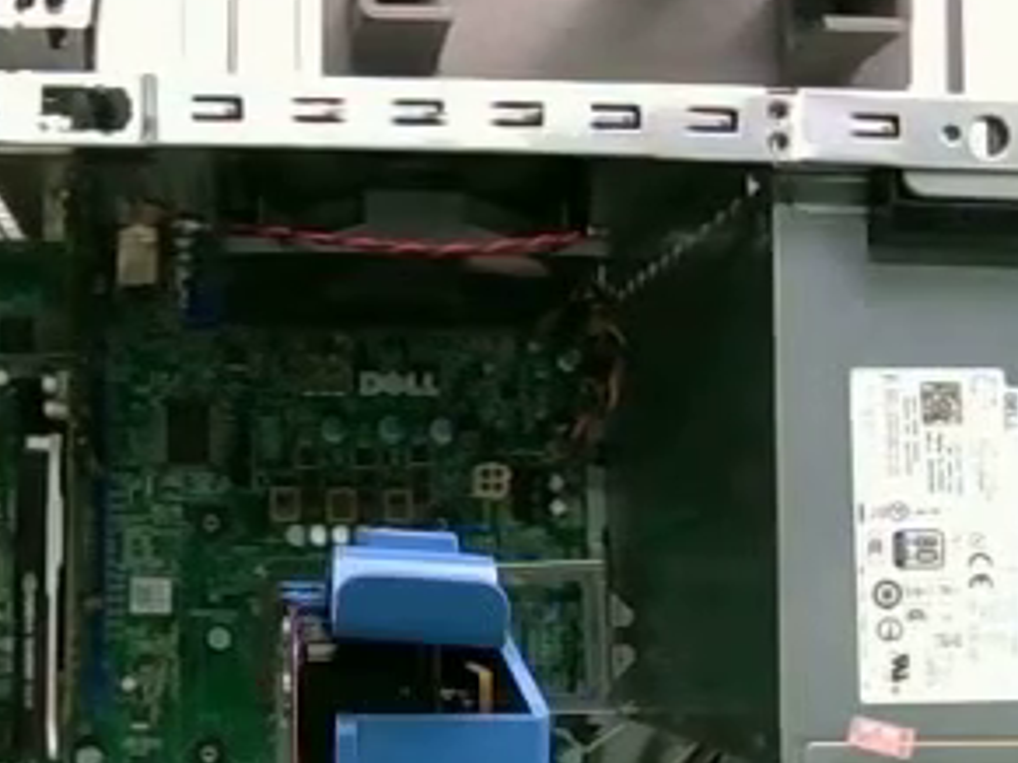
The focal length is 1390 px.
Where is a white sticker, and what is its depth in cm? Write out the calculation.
Position in the image: (946, 502)
Endpoints: (939, 374), (948, 703)
Apparent size = √((948 - 939)² + (703 - 374)²) = 329 px
True size ≈ 7.7 cm
Distance from the camera = focal length · true size / apparent size = 1390 · 7.7 / 329 = 32.5 cm
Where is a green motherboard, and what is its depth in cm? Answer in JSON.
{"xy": [89, 470], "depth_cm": 40.4}
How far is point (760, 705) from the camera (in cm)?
32.8
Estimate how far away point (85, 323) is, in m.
0.426
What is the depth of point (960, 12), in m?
0.493
